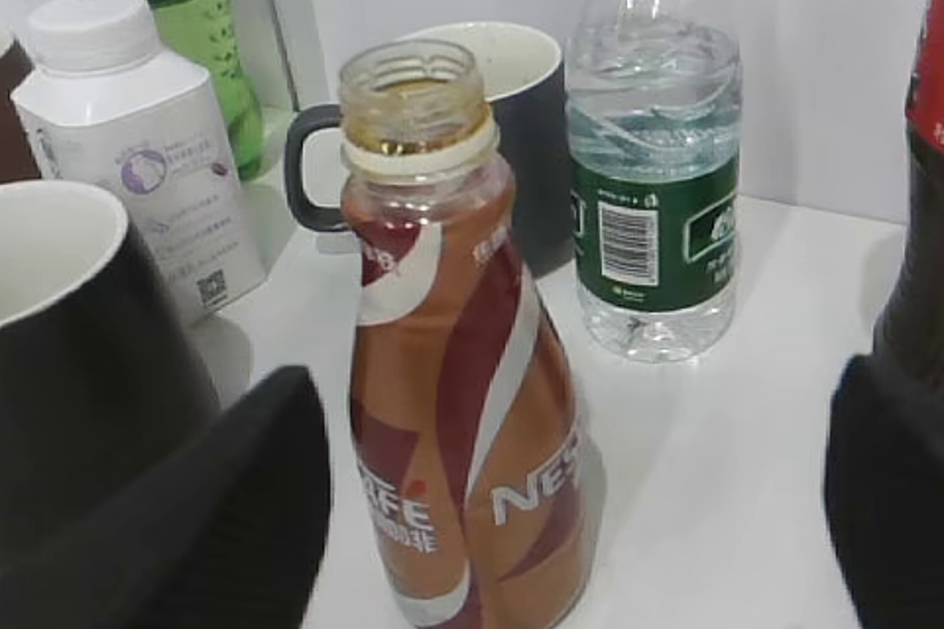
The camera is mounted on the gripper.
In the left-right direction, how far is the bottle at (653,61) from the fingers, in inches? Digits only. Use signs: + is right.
1.0
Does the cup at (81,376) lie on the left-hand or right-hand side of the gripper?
left
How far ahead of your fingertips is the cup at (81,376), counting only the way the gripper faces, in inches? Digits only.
4.9
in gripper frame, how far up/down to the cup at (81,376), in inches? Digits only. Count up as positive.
-2.7
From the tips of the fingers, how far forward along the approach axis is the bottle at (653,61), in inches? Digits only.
7.4
